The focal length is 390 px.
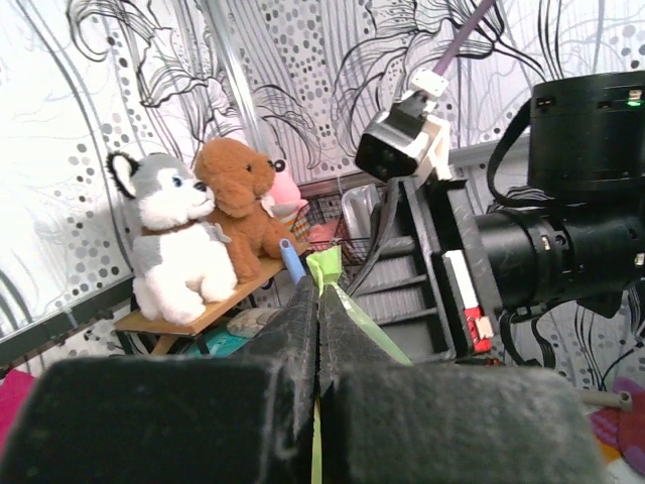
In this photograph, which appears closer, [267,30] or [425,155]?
[425,155]

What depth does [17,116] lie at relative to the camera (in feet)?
1.838

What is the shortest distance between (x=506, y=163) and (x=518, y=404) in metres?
0.725

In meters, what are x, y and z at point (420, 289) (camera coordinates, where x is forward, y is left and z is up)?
(0.211, -0.053, -0.022)

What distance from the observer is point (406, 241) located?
21.9cm

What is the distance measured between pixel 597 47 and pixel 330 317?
0.657 m

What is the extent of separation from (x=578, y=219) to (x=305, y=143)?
2.315 feet

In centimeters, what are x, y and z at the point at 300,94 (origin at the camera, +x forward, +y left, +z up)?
(83.0, 4.6, 32.7)

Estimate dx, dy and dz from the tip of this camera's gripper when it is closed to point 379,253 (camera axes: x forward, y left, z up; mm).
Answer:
(66, -33, 13)

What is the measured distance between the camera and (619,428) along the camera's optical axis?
59.1 centimetres

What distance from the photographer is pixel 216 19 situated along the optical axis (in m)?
0.848

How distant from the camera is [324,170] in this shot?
87.9 cm

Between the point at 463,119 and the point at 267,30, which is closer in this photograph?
the point at 463,119

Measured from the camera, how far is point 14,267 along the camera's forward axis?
546mm

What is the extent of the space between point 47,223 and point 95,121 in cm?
18.9

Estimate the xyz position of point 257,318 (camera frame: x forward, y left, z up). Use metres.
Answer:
(0.662, 0.110, -0.118)

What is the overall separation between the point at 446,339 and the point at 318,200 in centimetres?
71.4

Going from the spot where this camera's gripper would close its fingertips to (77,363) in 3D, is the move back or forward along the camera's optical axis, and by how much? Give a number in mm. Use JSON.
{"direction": "back", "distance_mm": 115}

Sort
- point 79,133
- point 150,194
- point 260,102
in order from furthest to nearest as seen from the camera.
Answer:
point 260,102 > point 79,133 > point 150,194

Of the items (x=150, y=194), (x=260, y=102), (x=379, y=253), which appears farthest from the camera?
(x=260, y=102)

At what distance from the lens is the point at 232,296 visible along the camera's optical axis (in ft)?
1.874

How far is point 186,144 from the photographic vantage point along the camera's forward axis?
792mm

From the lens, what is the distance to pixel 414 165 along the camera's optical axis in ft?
0.757

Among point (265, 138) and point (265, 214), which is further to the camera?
point (265, 138)

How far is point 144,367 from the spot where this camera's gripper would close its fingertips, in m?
0.116

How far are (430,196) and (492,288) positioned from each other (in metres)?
0.062

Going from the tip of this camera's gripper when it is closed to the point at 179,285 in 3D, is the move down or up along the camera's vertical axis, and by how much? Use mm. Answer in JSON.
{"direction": "down", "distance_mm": 36}
